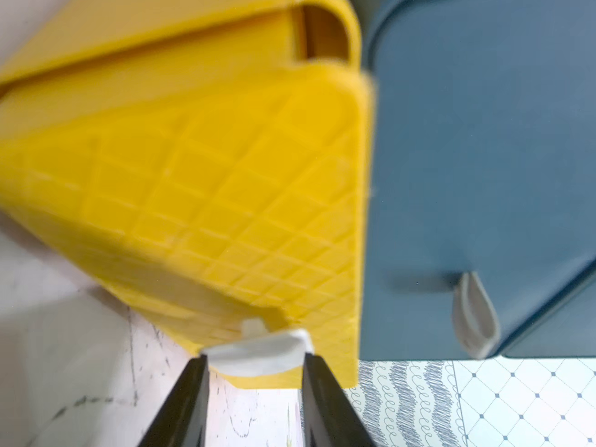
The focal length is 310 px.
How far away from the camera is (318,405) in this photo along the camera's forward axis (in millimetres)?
80

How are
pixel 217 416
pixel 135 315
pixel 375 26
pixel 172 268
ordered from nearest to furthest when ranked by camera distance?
pixel 375 26 → pixel 172 268 → pixel 135 315 → pixel 217 416

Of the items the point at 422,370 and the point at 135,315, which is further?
the point at 422,370

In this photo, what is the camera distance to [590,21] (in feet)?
0.17

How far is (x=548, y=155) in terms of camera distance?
0.239ft

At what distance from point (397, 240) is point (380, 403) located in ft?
1.88

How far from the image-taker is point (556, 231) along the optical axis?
96 millimetres

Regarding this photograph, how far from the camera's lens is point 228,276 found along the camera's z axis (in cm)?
7.3

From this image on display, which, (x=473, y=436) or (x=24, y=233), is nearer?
(x=24, y=233)

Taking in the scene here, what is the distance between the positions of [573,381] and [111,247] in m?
0.71

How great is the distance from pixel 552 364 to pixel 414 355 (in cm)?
52.1

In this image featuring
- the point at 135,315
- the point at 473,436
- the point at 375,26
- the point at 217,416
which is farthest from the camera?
the point at 473,436

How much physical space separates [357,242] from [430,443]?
0.64m

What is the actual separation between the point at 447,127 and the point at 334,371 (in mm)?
107

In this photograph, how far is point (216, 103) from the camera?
0.04 metres

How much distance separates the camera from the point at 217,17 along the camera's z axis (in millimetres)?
44

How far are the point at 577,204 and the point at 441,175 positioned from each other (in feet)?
0.13

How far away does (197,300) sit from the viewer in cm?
8.3

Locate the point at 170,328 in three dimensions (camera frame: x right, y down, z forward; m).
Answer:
(-0.043, 0.033, 0.100)

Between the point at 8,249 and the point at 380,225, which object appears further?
the point at 380,225

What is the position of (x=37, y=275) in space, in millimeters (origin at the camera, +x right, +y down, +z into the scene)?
(-61, 11, 65)

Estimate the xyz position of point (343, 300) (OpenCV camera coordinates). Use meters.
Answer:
(0.011, 0.019, 0.085)

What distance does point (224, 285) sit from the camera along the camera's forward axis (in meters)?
0.08
